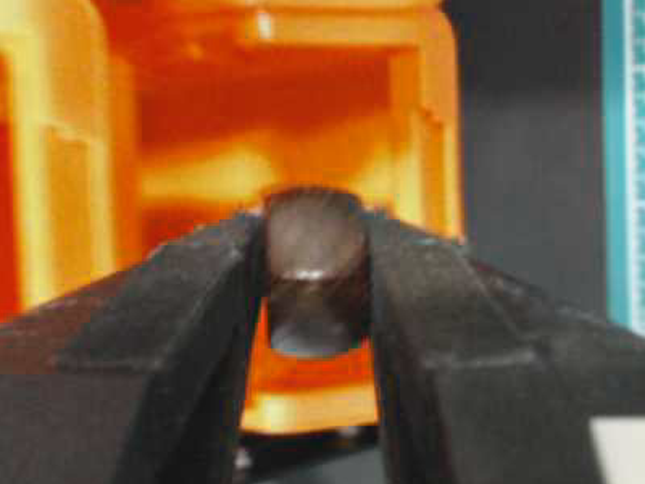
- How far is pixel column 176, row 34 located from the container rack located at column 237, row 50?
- 0.6 in
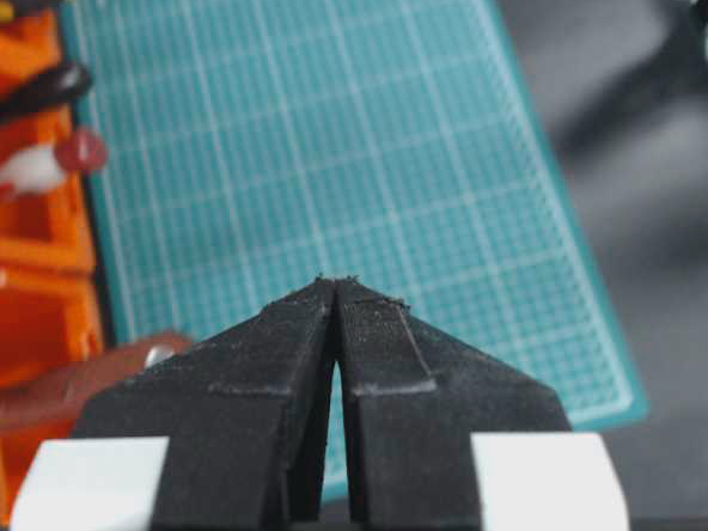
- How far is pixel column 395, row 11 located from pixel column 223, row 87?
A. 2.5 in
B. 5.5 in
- B
